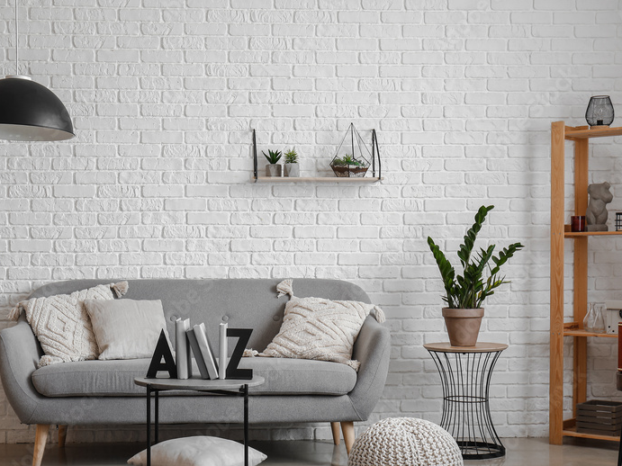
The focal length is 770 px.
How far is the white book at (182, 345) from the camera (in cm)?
315.4
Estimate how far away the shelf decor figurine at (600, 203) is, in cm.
449.6
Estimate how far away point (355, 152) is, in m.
4.699
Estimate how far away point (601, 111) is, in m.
4.441
